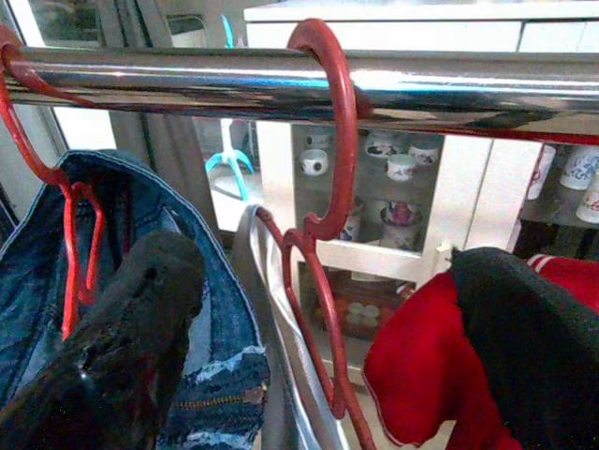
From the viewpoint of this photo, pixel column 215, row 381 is 7.2 in away.
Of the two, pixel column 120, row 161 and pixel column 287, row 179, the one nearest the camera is pixel column 120, row 161.
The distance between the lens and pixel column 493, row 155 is 21.3 in.
